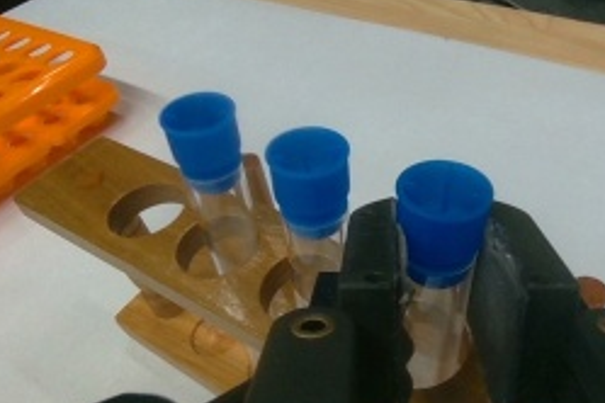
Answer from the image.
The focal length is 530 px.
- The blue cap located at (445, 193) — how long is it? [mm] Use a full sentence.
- The estimate for the length of the blue cap located at (445, 193) is 19mm.
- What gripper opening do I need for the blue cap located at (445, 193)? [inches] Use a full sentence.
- The width across the blue cap located at (445, 193) works out to 0.5in.
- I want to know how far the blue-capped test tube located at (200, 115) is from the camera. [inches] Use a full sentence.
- From where the picture was taken, the blue-capped test tube located at (200, 115) is about 4.6in away.
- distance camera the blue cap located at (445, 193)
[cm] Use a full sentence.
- The blue cap located at (445, 193) is at a depth of 7.7cm.
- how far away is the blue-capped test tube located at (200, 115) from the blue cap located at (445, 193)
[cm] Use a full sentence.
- The 3D distance between the blue cap located at (445, 193) and the blue-capped test tube located at (200, 115) comes to 6.6cm.
